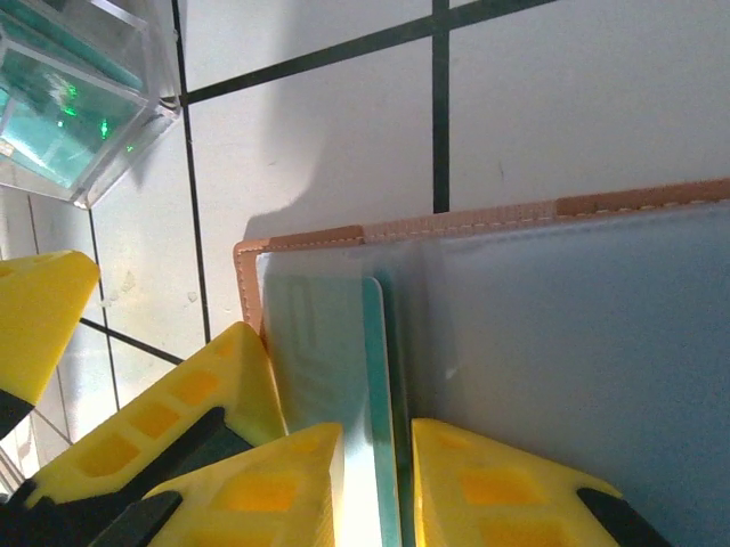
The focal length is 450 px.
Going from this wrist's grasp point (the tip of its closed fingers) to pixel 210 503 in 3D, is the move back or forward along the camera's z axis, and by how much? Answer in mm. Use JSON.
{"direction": "back", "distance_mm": 31}

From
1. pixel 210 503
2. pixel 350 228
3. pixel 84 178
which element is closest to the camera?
pixel 210 503

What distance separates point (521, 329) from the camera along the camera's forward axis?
8.1 centimetres

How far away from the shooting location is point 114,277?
0.711 ft

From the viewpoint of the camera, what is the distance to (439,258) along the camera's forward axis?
0.298 ft

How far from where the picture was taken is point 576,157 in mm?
78

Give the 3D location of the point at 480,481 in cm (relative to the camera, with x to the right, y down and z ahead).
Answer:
(1.8, 3.1, 6.9)

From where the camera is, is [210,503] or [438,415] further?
[438,415]

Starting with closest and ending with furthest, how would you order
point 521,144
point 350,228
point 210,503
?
point 210,503, point 521,144, point 350,228

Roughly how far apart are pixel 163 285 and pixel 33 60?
0.284ft

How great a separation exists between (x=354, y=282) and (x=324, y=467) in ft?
0.133

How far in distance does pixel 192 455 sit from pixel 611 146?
100 millimetres

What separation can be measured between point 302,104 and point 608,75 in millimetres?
73

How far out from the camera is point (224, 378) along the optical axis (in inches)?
4.45

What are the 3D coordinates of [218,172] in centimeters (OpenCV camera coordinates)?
(-4.8, -3.5, 14.7)

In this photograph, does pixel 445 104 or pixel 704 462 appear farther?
pixel 445 104

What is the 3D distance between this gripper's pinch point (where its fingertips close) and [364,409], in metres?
0.009

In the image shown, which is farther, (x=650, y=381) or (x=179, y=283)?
(x=179, y=283)

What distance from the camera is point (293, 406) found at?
12.1 cm

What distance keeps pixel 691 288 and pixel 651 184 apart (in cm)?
1.8

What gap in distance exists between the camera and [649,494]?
7.0 cm

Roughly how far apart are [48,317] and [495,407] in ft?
0.577

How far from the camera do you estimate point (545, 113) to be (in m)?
0.080

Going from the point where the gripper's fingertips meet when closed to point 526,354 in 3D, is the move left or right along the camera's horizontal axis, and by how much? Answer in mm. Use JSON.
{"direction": "right", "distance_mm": 27}

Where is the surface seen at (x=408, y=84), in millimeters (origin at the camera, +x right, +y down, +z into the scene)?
(10, -42, 96)

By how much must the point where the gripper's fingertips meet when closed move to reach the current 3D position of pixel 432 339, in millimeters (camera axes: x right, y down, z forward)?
(12, -22, 1)

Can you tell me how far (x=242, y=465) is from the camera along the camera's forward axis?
7.1cm
